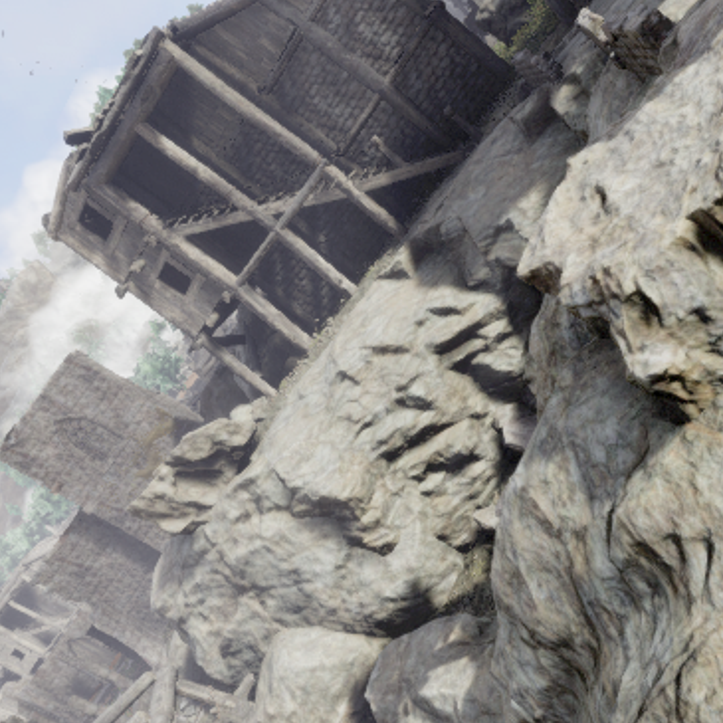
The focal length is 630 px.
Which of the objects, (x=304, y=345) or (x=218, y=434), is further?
(x=304, y=345)

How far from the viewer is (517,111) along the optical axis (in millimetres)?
15114

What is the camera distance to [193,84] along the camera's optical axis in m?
20.5

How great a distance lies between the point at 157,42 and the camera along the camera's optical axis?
17973 millimetres

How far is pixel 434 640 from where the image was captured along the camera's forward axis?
389 inches

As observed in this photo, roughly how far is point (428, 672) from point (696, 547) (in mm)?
8034

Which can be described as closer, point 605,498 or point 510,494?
point 605,498

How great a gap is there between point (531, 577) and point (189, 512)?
1603 cm

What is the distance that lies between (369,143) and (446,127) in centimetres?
246

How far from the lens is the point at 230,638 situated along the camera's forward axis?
60.4ft

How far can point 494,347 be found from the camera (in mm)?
15488

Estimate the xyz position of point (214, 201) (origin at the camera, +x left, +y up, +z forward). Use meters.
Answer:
(4.82, 5.27, 21.74)

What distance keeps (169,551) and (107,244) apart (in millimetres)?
10075

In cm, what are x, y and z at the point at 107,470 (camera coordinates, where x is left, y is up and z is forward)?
(1227, -538, 3130)

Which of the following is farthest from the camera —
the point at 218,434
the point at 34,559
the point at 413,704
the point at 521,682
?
the point at 34,559

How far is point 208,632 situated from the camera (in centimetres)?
1922

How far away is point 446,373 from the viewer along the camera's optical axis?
15.8 meters

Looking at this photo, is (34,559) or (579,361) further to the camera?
(34,559)

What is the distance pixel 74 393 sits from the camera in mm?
30994

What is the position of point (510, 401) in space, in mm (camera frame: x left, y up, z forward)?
(-3741, -1022, 15656)

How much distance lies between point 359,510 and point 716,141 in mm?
13239

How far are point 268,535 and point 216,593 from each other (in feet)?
11.4

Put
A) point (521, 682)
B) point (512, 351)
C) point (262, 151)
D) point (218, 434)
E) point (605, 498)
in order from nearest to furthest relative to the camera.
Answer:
point (605, 498) < point (521, 682) < point (512, 351) < point (218, 434) < point (262, 151)
